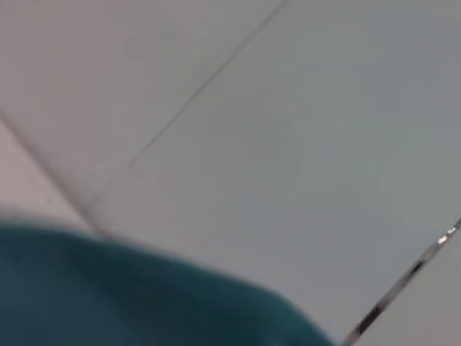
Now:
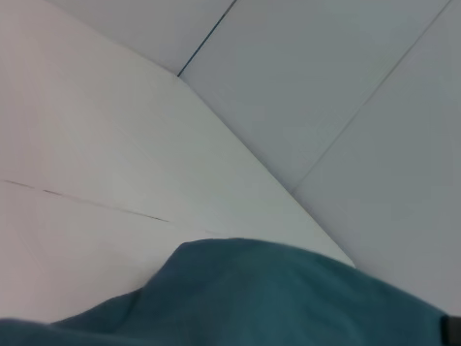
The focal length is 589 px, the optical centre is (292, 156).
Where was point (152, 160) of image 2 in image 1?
out of view
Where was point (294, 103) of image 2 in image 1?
[94, 101]
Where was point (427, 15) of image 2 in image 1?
[259, 13]
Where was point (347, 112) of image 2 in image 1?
[158, 119]
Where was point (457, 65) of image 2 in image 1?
[288, 76]
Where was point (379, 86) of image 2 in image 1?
[198, 91]
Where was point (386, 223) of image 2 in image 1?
[195, 259]
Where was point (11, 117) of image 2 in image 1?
out of view
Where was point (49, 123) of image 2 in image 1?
out of view
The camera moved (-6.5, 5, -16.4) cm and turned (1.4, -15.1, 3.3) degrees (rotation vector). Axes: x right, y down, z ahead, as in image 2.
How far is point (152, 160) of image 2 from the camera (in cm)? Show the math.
In image 1: out of view, so can't triangulate
Depth ≈ 68.2 cm
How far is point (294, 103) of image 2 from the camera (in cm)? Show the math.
In image 1: (94, 101)
Lens distortion: small
Without the rotation = (94, 101) rotated by (-1.4, 15.1, -3.3) degrees = (254, 125)
Shift in x = 254 - 294 = -40 px
Pixels from centre = 254 - 292 = -38 px
Depth = (focal length * move right - pixels from centre * move ahead) / shift = (589 * (-6.5) - (-38) * (-16.4)) / (-40) = (-3828.5 - 623.2) / (-40) = -4451.7 / (-40) = 111.3 cm
